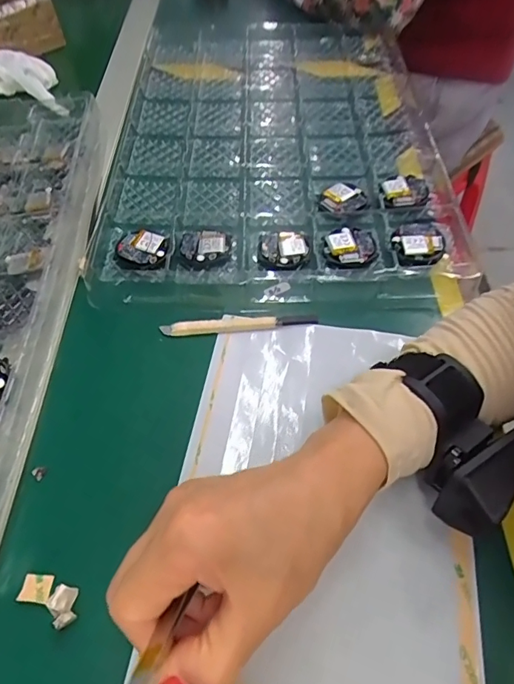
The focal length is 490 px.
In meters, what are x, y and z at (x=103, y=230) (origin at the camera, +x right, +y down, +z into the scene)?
(-0.130, -0.095, 0.412)

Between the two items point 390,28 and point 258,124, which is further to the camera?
point 390,28

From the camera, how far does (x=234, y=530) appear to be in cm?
19.1

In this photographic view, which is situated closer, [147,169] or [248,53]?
[147,169]

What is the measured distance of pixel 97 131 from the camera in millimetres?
481

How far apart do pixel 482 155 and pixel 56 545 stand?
3.650 ft

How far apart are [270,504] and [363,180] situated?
1.132ft

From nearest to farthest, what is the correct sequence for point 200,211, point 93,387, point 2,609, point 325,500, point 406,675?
point 325,500 → point 406,675 → point 2,609 → point 93,387 → point 200,211

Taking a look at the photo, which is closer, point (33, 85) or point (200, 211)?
point (200, 211)

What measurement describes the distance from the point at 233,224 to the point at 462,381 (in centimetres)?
24.5

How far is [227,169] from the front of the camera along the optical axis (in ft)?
1.522

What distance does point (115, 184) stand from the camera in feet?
1.472

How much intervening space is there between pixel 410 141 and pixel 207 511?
0.435 metres

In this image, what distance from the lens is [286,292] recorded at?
363mm

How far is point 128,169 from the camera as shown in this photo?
1.523ft

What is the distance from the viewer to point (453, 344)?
0.270m

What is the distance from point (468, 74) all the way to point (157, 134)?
3.385ft

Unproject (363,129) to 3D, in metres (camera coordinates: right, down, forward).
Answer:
(0.109, -0.216, 0.496)

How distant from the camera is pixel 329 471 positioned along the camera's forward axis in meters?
0.219

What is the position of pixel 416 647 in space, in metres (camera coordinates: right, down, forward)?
(0.079, 0.152, 0.242)

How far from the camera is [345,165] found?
0.463 meters

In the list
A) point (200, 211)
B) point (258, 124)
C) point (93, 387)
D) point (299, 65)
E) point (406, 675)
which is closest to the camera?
point (406, 675)

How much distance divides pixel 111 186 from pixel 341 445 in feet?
1.110
